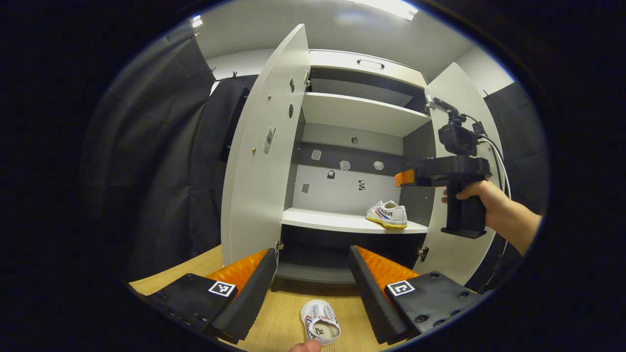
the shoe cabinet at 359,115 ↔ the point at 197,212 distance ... 105.4cm
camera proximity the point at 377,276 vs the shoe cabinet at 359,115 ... the point at 377,276
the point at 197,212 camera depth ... 75.1cm
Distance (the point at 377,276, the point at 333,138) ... 67.6cm
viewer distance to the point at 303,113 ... 61.3cm
